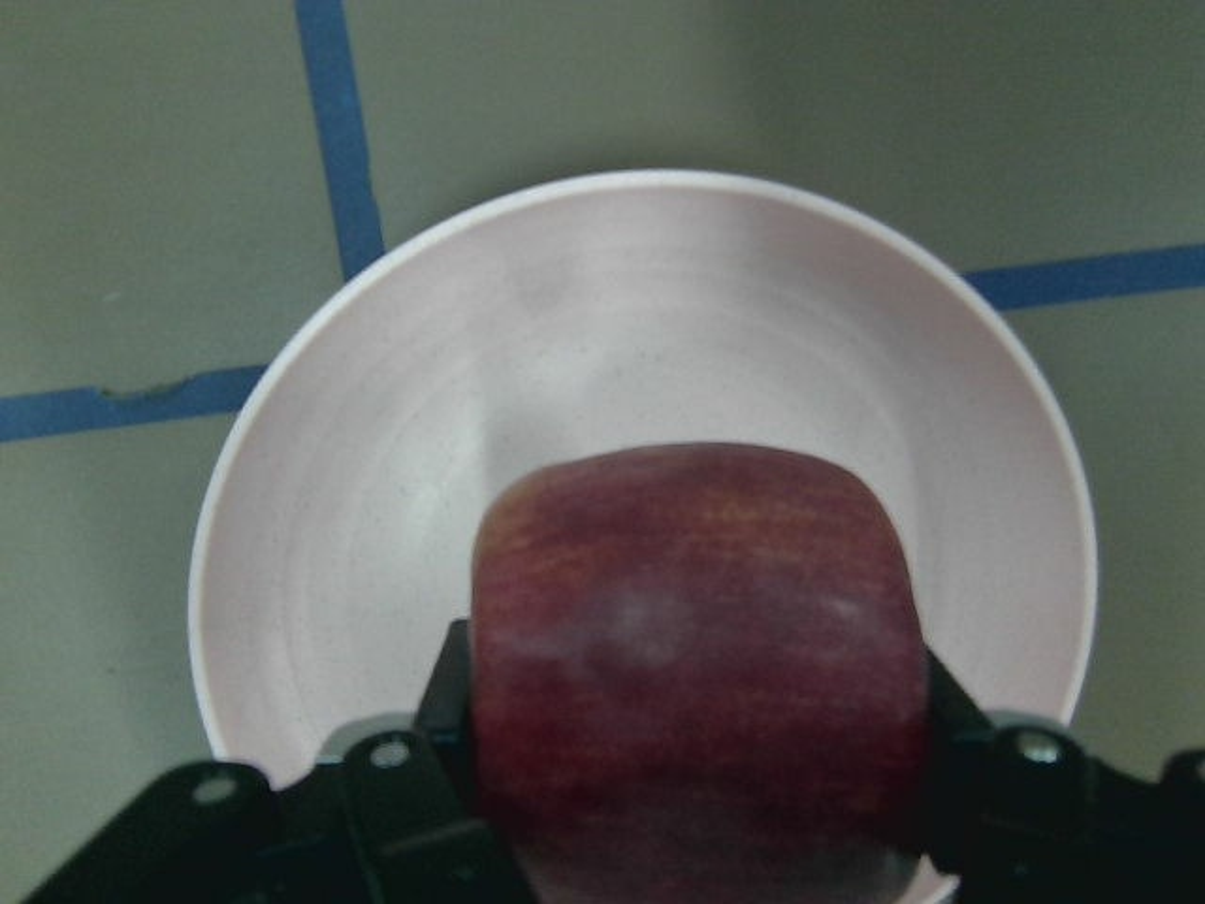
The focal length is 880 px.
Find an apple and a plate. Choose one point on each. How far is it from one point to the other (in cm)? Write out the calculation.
Apple: pixel (701, 686), depth ≈ 11.7 cm
Plate: pixel (588, 315), depth ≈ 19.2 cm
Offset across the image ≈ 6.3 cm
Depth offset = 19.2 - 11.7 = 7.5 cm
Straight-line distance = sqrt(offset across the image^2 + depth offset^2) = sqrt(6.3^2 + 7.5^2) = 9.8 cm
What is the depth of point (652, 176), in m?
0.169
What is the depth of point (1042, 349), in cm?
20.8
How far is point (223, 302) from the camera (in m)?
0.193
